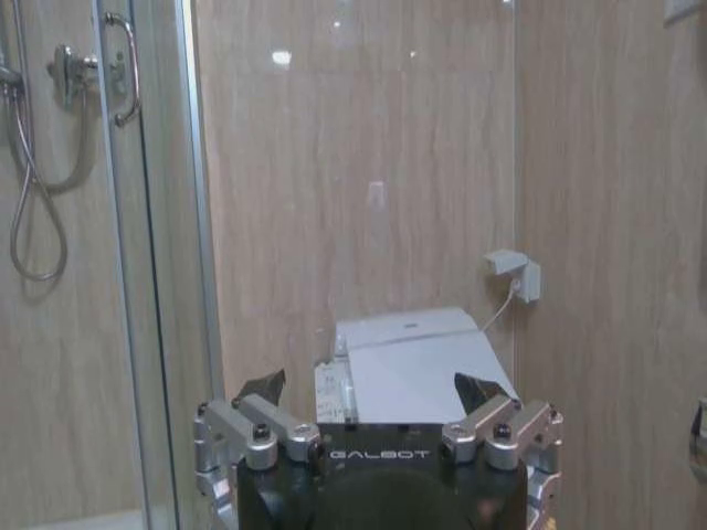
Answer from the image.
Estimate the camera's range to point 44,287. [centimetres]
104.0 cm

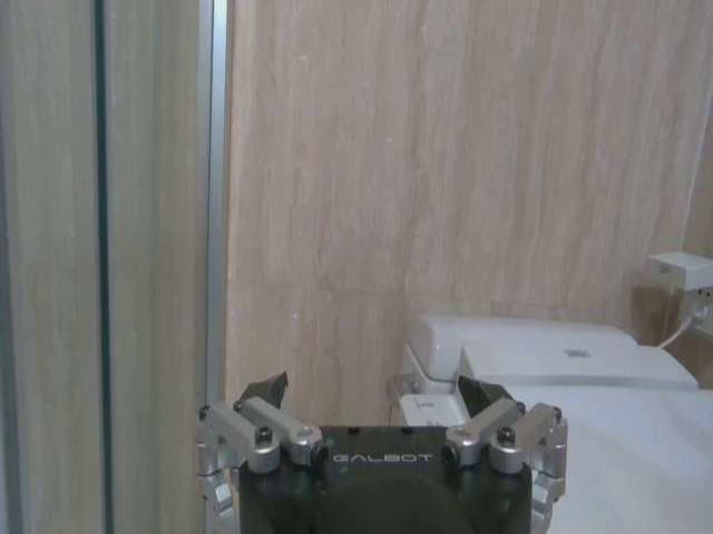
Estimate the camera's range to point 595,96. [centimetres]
76.3 cm

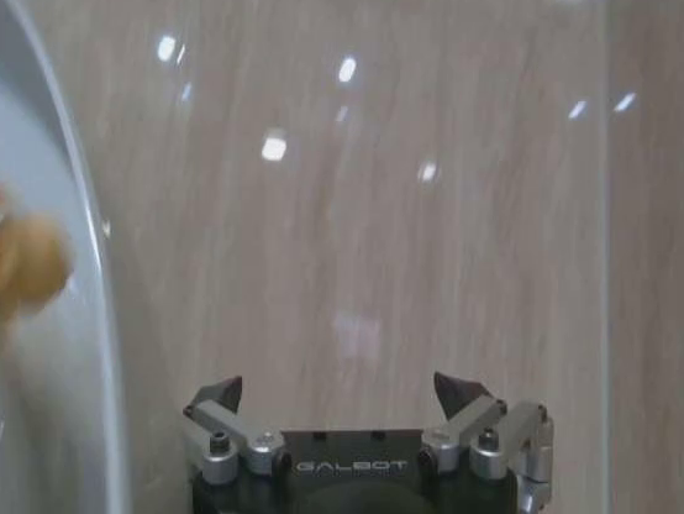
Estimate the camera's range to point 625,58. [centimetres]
48.5 cm

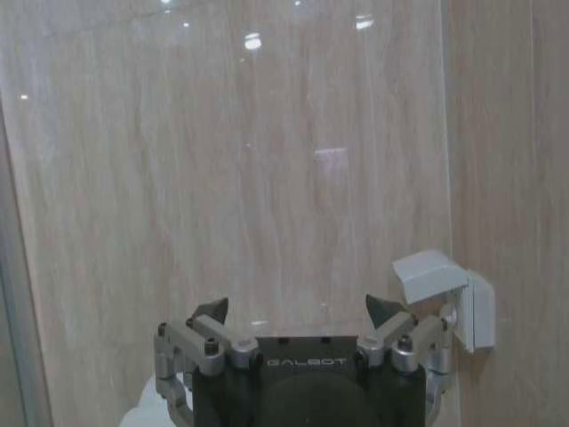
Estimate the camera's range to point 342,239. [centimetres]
65.4 cm

